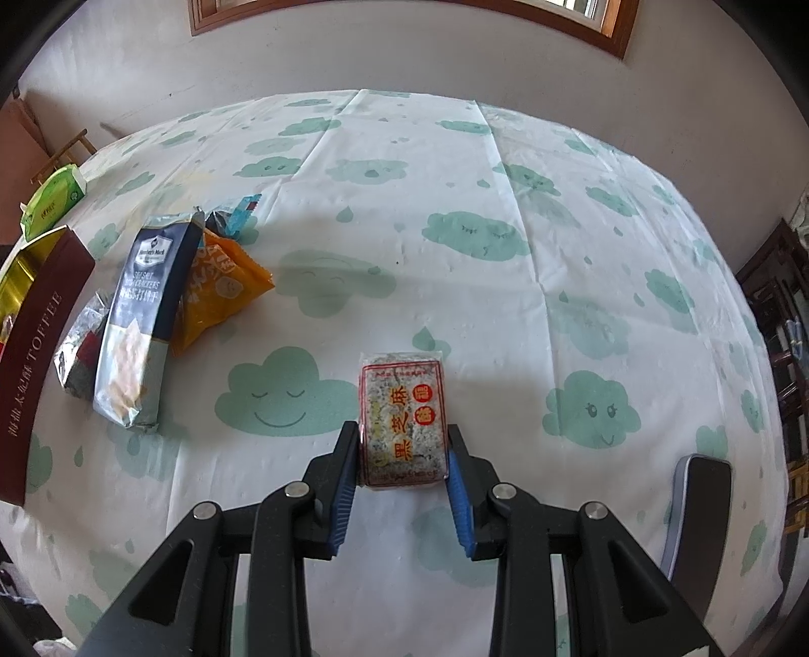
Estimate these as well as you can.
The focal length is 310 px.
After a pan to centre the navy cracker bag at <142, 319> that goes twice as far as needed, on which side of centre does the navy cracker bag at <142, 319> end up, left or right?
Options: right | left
right
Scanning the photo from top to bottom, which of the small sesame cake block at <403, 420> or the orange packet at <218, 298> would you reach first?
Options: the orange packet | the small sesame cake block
the orange packet
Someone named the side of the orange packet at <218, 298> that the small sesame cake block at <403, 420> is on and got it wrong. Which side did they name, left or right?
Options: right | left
left
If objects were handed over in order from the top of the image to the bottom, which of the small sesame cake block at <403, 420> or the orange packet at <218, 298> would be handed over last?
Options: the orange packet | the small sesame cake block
the small sesame cake block
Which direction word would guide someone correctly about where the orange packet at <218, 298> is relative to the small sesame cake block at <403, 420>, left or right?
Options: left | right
left
